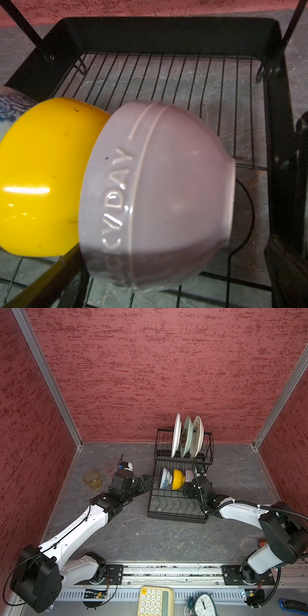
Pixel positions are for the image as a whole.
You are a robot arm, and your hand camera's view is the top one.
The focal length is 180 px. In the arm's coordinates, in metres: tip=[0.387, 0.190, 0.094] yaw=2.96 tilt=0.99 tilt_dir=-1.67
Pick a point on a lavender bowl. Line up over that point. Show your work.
Lavender bowl: pixel (160, 190)
Where the gripper would land: (175, 248)
Error right in the picture ~ -0.001 m
Error up in the picture ~ 0.019 m
Picture right, in the arm's axes = (cos(yaw), sin(yaw)) = (cos(2.96), sin(2.96)) = (-0.984, 0.181)
Picture up, in the arm's axes = (-sin(yaw), cos(yaw)) = (-0.181, -0.984)
Move = error right * picture right + error up * picture up = -0.001 * (-0.984, 0.181) + 0.019 * (-0.181, -0.984) = (-0.002, -0.019) m
Goal = tip + move = (0.387, 0.190) + (-0.002, -0.019) = (0.385, 0.171) m
Length of the move = sqrt((-0.002)**2 + (-0.019)**2) = 0.019 m
Lined up to begin with (within 0.02 m)? 0.019 < 0.02, so yes
